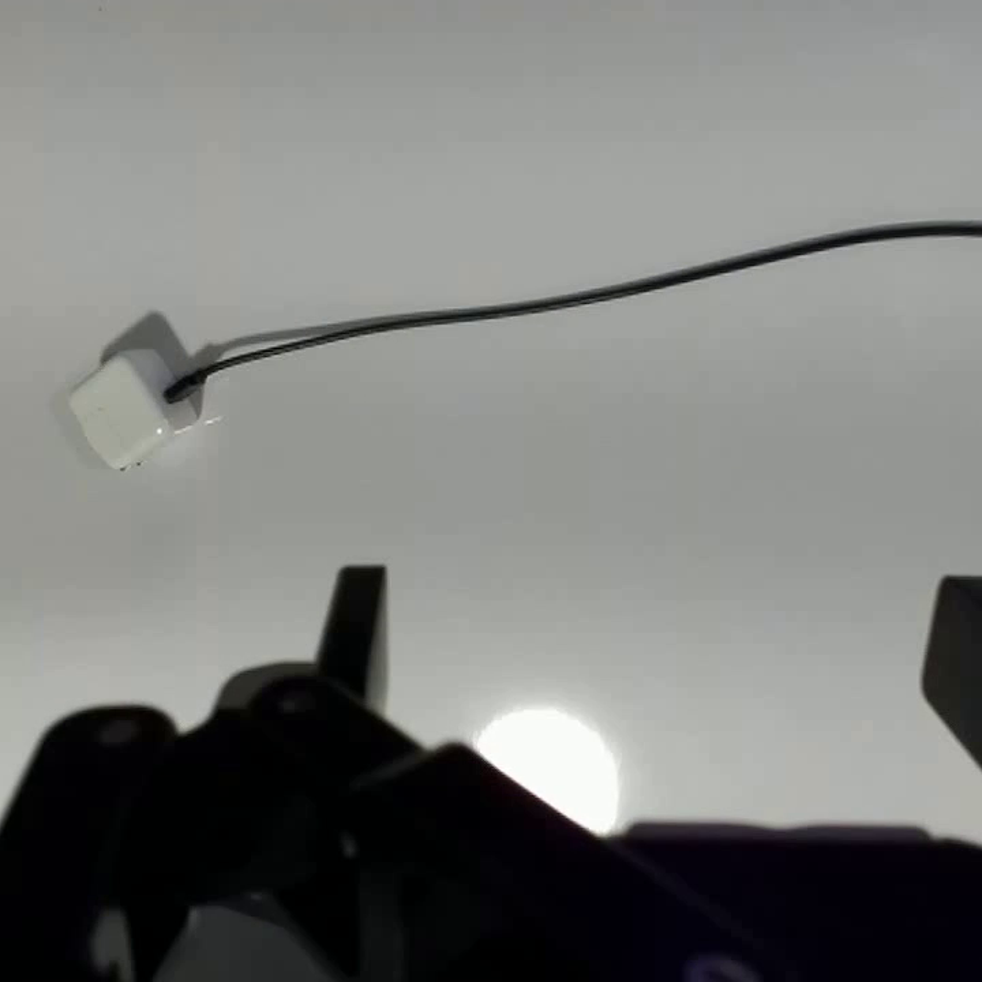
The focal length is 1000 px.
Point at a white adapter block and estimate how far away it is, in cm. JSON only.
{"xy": [126, 413], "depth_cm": 46.9}
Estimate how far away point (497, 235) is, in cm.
43.2
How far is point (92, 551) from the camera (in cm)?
53.5
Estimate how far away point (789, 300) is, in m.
0.40
